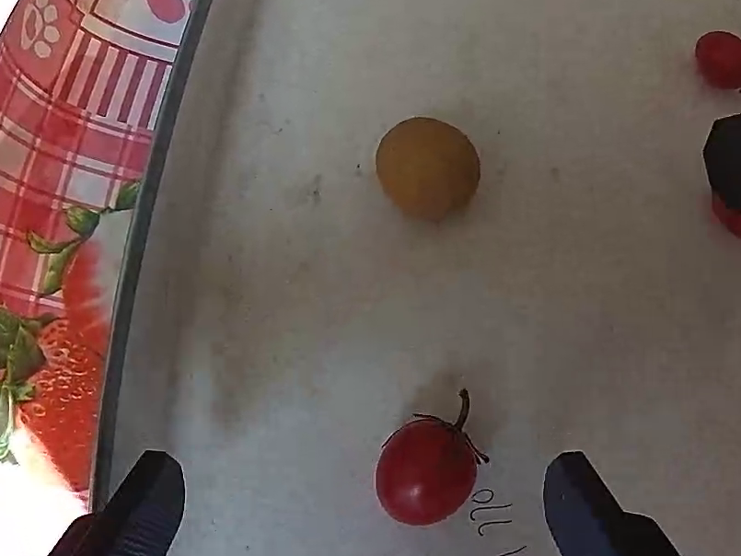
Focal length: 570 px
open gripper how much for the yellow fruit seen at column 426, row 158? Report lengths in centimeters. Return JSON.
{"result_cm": 2.5}
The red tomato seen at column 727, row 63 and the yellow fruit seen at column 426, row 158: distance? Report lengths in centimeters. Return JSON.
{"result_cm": 10.6}
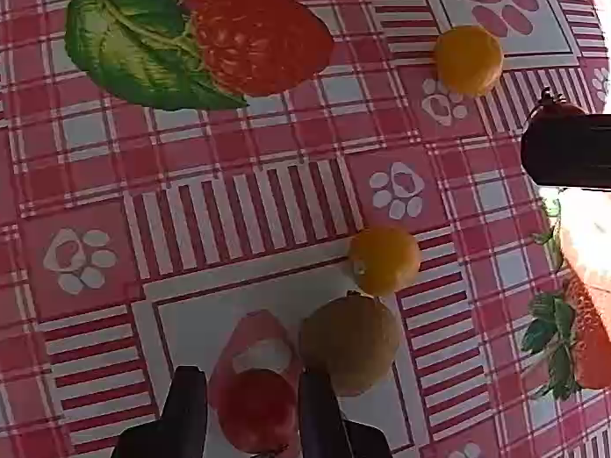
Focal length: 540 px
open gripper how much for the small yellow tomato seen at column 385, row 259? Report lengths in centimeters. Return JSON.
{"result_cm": 2.0}
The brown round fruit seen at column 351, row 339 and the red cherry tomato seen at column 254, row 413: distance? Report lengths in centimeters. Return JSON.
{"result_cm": 3.3}
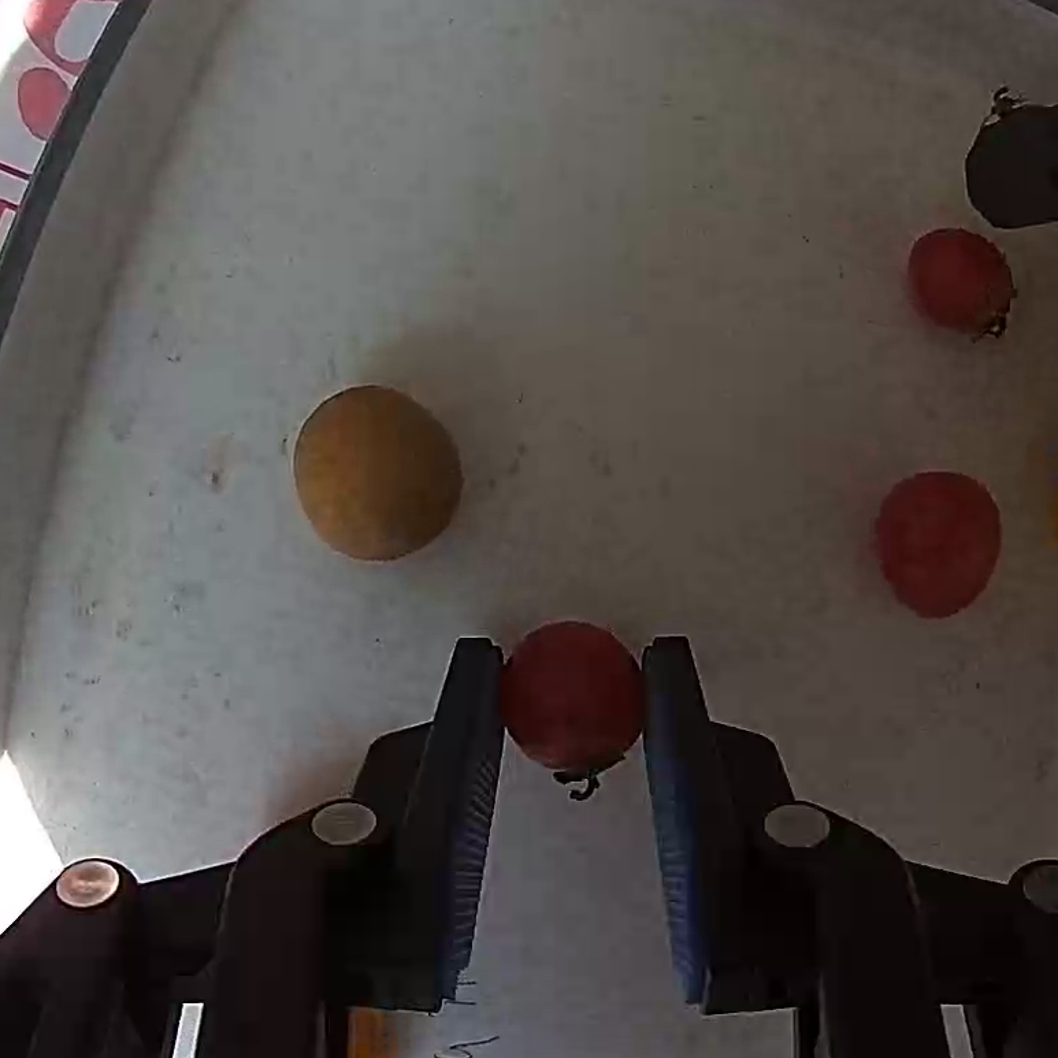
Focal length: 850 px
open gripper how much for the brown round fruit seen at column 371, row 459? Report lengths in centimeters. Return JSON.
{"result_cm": 2.3}
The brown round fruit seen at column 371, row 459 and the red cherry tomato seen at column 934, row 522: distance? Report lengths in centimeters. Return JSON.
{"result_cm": 8.7}
